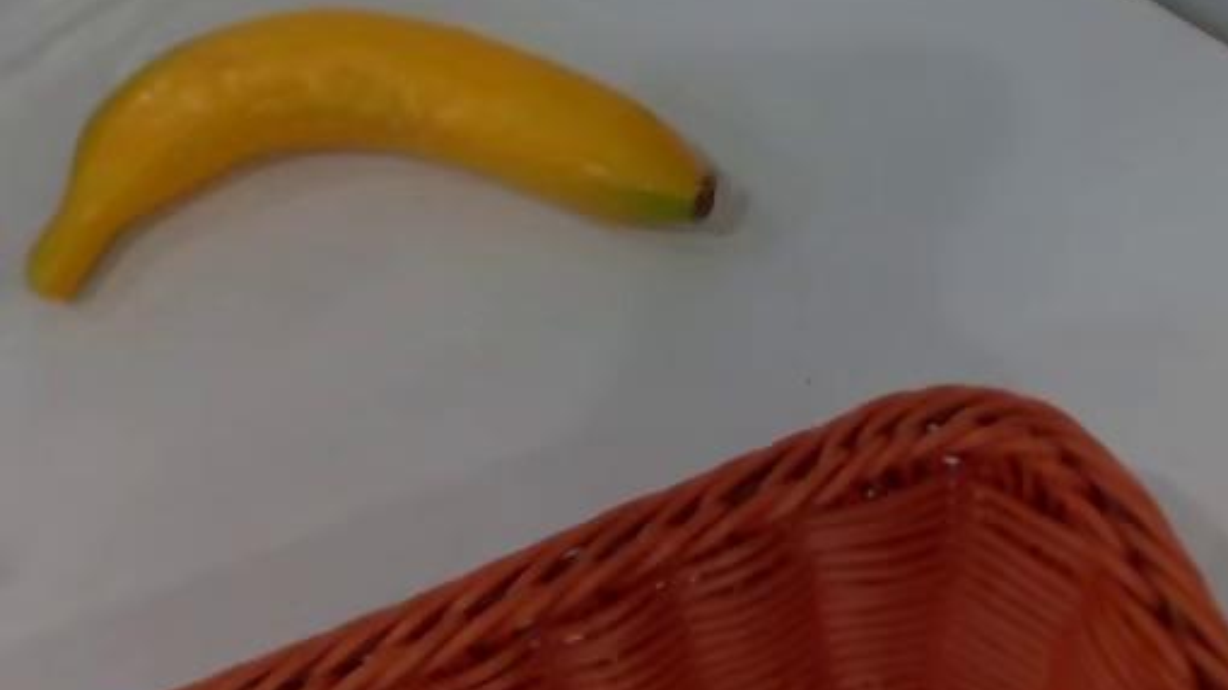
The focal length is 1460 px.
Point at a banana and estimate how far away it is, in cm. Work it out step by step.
Pixel: (297, 80)
Opposite edges: (72, 169), (627, 98)
Size in the image = √((627 - 72)² + (169 - 98)²) = 560 px
Physical size ≈ 14.8 cm
Depth = focal length · physical size / size in the image = 1460 · 14.8 / 560 = 38.6 cm
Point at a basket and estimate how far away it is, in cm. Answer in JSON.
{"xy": [934, 572], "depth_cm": 28.2}
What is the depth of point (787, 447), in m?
0.269
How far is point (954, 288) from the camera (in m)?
0.381
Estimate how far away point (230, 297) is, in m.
0.399
